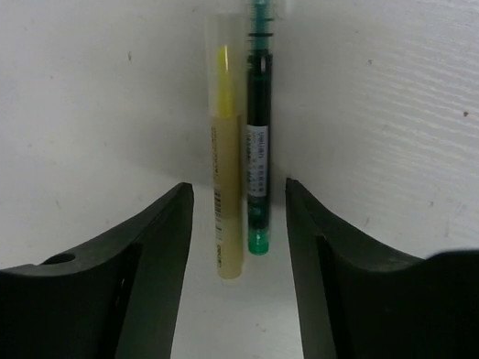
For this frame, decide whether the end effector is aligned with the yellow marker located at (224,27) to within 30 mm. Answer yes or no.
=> no
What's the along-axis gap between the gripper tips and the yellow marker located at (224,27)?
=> 40 mm
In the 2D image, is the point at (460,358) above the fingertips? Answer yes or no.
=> no
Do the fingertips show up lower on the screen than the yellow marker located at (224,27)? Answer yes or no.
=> yes
